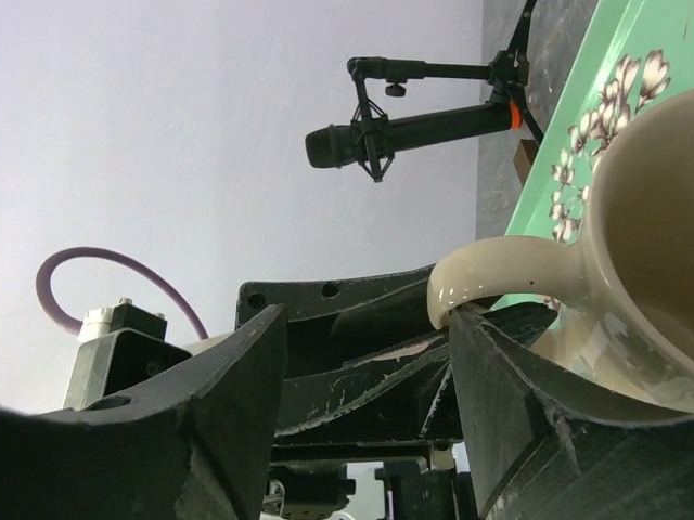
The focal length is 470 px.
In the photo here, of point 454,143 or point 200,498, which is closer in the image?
point 200,498

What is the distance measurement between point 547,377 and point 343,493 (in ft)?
0.85

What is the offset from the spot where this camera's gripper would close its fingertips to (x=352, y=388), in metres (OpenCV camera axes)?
(-0.005, 0.029, 0.019)

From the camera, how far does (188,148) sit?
2.436 feet

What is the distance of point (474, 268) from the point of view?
13.6cm

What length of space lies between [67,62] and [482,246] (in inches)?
31.77

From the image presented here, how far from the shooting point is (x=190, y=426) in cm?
7.2

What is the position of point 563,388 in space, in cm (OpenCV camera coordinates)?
(3.8, 2.2, 7.9)

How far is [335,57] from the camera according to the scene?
0.73 metres

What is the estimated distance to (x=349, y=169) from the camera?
29.39 inches

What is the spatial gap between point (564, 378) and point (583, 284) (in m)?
0.04

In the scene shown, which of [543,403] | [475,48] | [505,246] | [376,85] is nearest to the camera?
[543,403]

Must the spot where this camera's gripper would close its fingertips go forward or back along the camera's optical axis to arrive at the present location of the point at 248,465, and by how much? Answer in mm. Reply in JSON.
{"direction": "back", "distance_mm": 46}

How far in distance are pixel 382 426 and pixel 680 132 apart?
0.467 ft

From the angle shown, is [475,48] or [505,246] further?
[475,48]

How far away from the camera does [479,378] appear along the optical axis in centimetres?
10.7

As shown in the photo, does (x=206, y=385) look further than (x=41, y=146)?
No

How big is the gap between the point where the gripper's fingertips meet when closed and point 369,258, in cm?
60.9

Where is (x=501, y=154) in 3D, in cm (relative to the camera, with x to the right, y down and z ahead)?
(19.4, -13.3, 57.7)

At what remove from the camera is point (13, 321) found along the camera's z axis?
0.76 metres

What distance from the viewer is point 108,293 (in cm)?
76.3

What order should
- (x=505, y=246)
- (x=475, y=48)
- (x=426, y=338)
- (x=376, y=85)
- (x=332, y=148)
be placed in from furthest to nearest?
(x=475, y=48) > (x=376, y=85) > (x=332, y=148) > (x=426, y=338) > (x=505, y=246)

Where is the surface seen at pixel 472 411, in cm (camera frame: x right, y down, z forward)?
(3.2, 3.8, 11.6)

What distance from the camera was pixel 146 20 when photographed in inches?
28.61

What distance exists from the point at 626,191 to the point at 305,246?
648 millimetres

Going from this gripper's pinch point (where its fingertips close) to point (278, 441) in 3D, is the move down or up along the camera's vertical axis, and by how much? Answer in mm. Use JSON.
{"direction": "down", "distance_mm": 50}

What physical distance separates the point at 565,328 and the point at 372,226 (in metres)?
0.62
